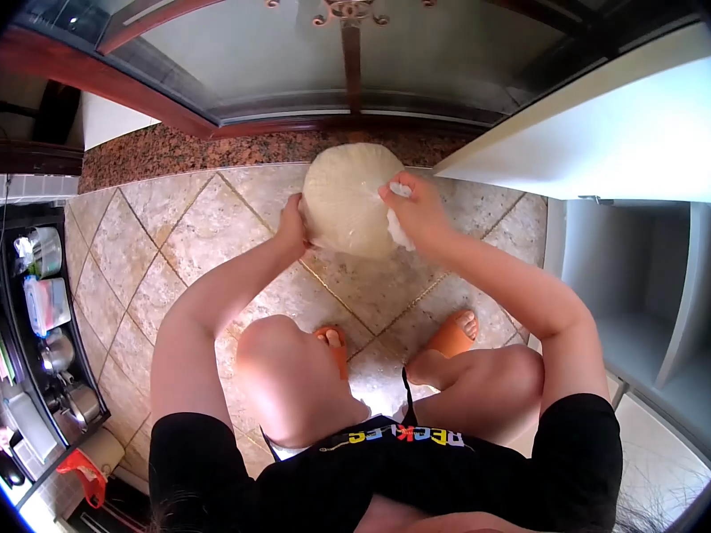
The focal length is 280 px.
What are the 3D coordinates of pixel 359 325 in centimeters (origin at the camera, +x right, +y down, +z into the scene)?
(1.0, 14.9, 68.2)

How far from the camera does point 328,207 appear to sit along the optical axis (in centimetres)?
39.6

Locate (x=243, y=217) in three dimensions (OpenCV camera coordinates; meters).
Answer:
(-0.282, -0.122, 0.642)

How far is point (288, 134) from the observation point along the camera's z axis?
593 millimetres

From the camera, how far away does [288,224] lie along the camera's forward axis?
0.426 metres

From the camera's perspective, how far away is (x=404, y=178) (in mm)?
342

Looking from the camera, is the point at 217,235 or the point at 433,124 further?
the point at 217,235

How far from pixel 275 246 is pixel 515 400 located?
1.251ft

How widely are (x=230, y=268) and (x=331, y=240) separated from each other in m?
0.160

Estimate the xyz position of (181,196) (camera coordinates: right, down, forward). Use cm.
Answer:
(-48.2, -19.2, 63.0)

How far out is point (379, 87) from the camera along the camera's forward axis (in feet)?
1.636

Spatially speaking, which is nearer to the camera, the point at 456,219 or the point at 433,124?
the point at 433,124

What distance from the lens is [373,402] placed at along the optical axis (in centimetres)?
73.3

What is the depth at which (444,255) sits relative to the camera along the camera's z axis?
30.2cm

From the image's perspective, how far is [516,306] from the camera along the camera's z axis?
0.289 meters

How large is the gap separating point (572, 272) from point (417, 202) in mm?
508

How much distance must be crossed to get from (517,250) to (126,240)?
1.179 m

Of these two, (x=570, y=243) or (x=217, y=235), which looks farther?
(x=217, y=235)

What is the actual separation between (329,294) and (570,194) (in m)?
0.595

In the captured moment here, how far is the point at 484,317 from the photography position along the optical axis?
2.232ft

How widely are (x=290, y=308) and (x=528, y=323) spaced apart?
54.6 cm
